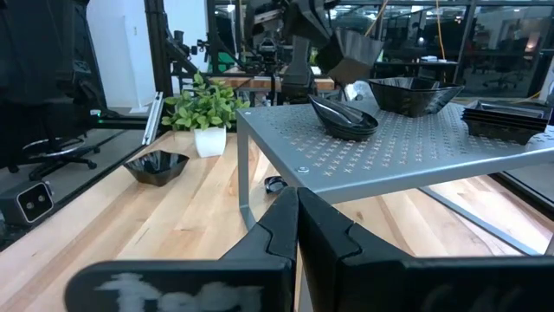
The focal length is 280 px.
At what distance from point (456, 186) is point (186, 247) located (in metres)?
0.470

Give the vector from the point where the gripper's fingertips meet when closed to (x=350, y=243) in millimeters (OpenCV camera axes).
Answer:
(6, 1, -45)

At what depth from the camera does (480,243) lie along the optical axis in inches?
14.46

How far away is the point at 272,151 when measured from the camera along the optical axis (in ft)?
0.769

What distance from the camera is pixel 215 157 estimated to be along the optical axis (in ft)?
1.986

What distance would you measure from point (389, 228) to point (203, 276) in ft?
1.336

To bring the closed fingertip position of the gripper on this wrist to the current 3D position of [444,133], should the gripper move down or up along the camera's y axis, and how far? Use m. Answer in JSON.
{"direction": "up", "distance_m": 0.041}

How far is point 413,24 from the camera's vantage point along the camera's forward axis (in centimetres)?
396.7

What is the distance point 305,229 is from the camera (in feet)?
0.286

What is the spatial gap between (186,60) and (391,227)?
2.058 ft

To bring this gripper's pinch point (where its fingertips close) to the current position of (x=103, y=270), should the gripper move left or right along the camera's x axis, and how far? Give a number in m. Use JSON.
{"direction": "left", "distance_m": 0.032}

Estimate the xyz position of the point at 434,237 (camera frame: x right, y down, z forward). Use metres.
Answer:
(0.215, 0.110, 0.377)

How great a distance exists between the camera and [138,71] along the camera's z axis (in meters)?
4.194

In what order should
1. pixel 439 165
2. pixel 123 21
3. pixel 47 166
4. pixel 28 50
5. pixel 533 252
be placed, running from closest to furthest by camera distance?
pixel 439 165 → pixel 533 252 → pixel 28 50 → pixel 47 166 → pixel 123 21

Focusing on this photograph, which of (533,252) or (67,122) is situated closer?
(533,252)

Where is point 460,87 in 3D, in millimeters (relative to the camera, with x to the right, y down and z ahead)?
(224, -84, 339)

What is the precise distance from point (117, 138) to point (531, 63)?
6304 mm

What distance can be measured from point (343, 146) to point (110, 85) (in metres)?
4.765

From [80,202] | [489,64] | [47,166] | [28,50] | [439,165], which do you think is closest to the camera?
[439,165]

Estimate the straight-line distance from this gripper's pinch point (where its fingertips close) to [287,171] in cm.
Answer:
9.5

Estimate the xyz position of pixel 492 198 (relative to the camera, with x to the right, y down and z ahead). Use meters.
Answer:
(0.371, 0.071, 0.476)

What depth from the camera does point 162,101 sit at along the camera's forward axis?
0.742 metres

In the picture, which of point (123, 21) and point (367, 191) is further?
point (123, 21)

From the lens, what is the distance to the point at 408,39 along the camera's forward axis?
4.041 m

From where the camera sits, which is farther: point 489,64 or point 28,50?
point 489,64

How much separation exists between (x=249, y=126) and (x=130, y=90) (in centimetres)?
456.7

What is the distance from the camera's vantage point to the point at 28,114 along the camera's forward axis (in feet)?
8.932
